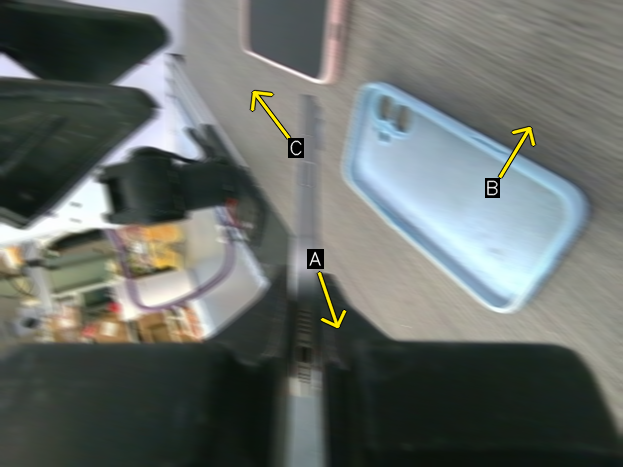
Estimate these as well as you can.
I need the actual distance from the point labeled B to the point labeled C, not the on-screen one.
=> 30.5 cm
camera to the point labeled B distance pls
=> 17.4 cm
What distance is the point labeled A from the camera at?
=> 8.9 cm
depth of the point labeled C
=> 41.0 cm
